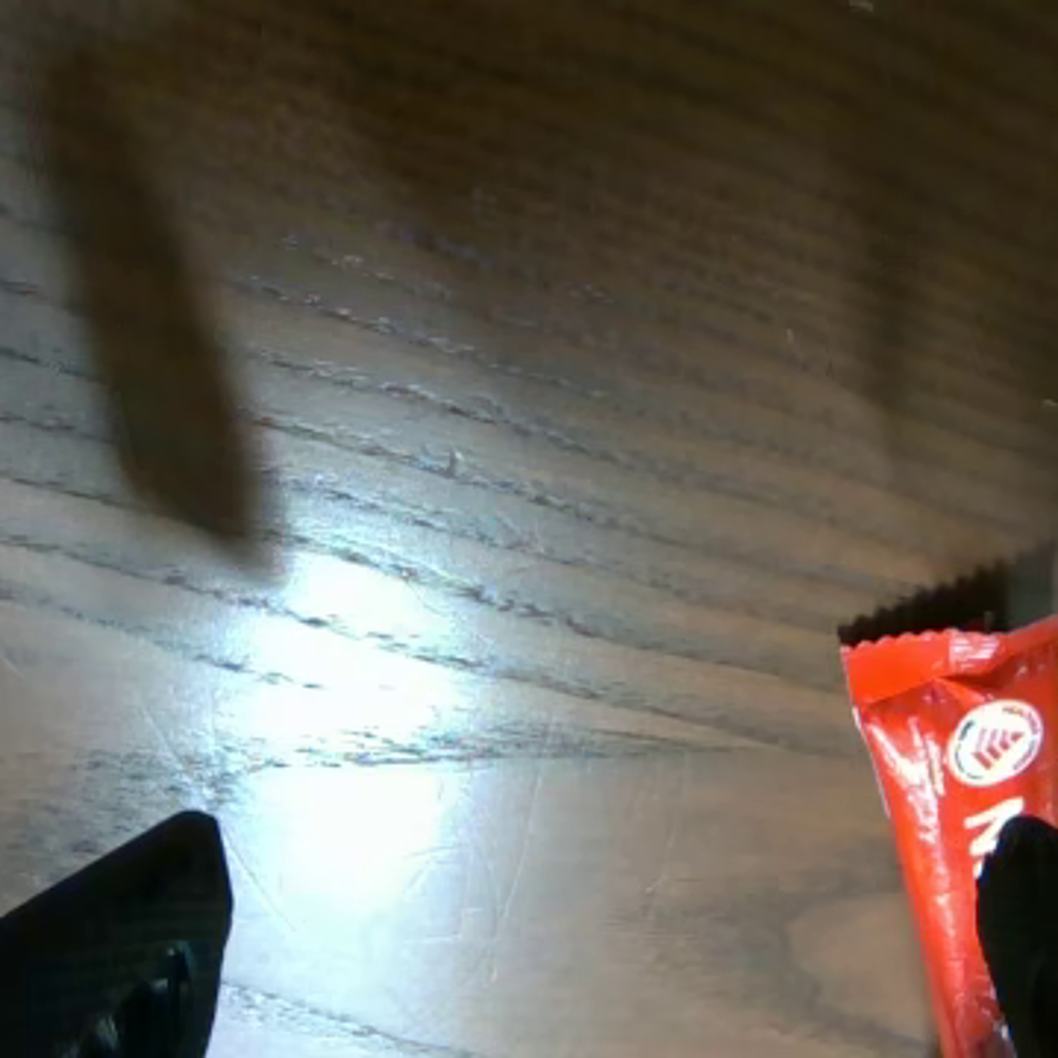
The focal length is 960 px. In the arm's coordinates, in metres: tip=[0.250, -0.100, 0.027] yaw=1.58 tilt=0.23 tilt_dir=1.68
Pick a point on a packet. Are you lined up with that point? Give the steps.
Packet: pixel (953, 680)
Spot straight below the gripper: (525, 655)
Gap right in the image ≈ 0.061 m
Gap up in the image ≈ -0.007 m
Image right, in the arm's axes = (cos(yaw), sin(yaw)) = (cos(1.58), sin(1.58)) = (-0.009, 1.000)
Image up, in the arm's axes = (-sin(yaw), cos(yaw)) = (-1.000, -0.009)
Move = gap right × image right + gap up × image up = 0.061 × (-0.009, 1.000) + (-0.007) × (-1.000, -0.009) = (0.006, 0.061) m
New position = tip + move = (0.250, -0.100) + (0.006, 0.061) = (0.256, -0.039) m
Distance to move = √(0.006² + 0.061²) = 0.061 m
Lined up (within 0.02 m)? 0.061 ≥ 0.02, so no
